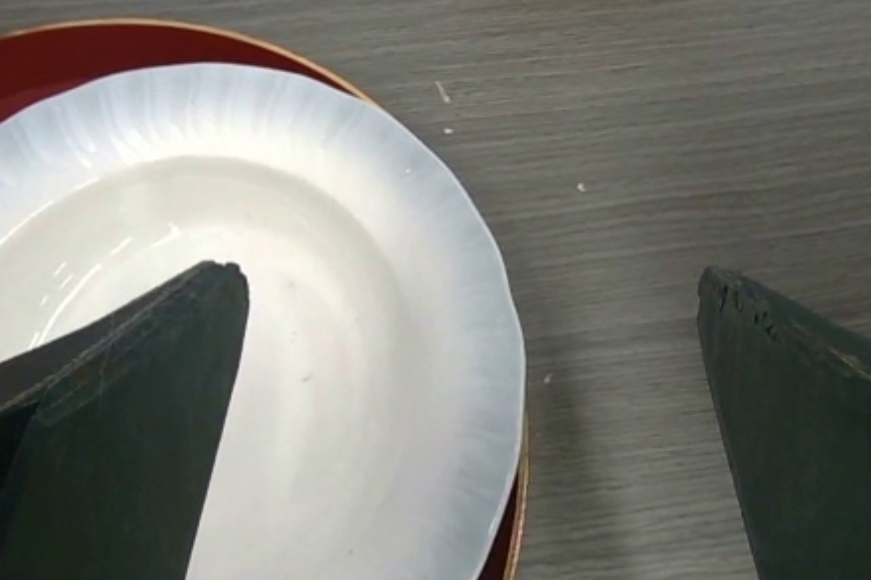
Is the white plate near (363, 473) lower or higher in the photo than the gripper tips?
lower

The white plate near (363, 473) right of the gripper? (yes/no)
no

